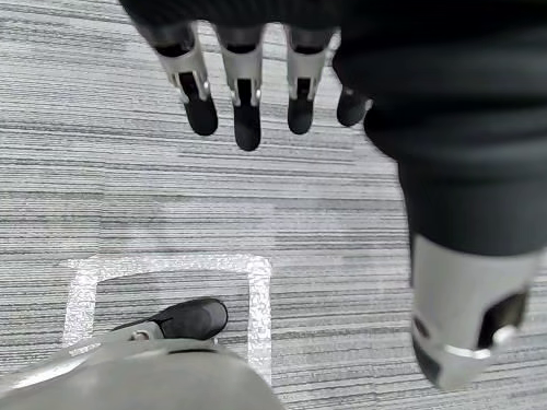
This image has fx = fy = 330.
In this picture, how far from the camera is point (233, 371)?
18.0 centimetres
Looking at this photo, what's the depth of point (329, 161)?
64.3 centimetres
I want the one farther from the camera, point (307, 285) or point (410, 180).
point (307, 285)
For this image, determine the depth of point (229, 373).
17.4 centimetres
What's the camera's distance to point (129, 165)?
56.8 centimetres
